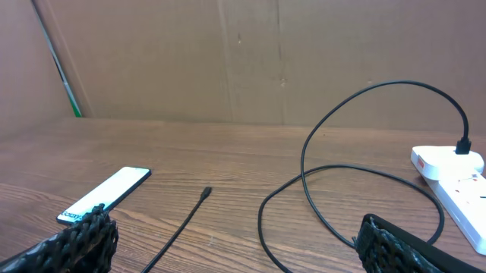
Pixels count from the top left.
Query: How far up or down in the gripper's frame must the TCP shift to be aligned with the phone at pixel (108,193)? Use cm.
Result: down 21 cm
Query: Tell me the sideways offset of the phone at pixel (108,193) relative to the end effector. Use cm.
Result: left 24 cm
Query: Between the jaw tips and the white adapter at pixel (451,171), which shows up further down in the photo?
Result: the jaw tips
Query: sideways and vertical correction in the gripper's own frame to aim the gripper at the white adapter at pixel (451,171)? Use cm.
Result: right 29 cm and down 11 cm
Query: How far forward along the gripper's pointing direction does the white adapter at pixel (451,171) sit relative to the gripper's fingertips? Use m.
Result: approximately 0.22 m
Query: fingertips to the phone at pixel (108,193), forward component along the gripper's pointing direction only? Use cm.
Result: approximately 28 cm
